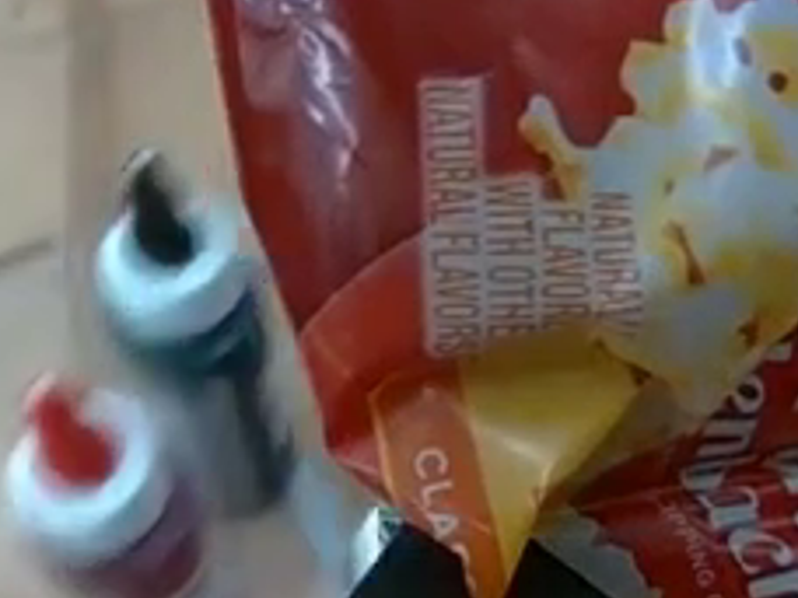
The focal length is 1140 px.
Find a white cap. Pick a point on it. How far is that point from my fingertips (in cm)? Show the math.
Where the fingertips would meet: at (465, 562), depth: about 11.0 cm
White cap: at (82, 522), depth: about 20.4 cm
Forward = object depth - fingertip depth = 20.4 - 11.0 = 9.4 cm
Right of the fingertips: about -6.0 cm
Down from the fingertips: about 1.0 cm
Total distance = sqrt(forward^2 + right^2 + down^2) = sqrt(9.4^2 + (-6.0)^2 + 1.0^2) = 11.2 cm
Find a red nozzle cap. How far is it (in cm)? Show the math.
Location: (75, 442)
Opposite edges: (39, 381), (93, 483)
Apparent span = sqrt((93 - 39)^2 + (483 - 381)^2) = 115 px
Real span: about 2.1 cm
Depth = focal length * real span / apparent span = 1140 * 2.1 / 115 = 20.8 cm
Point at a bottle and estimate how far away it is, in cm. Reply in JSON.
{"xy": [176, 271], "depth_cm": 22.7}
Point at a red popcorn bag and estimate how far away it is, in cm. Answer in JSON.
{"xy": [726, 8], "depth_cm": 9.2}
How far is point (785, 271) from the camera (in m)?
0.094
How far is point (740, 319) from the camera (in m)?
0.095
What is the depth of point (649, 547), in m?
0.111
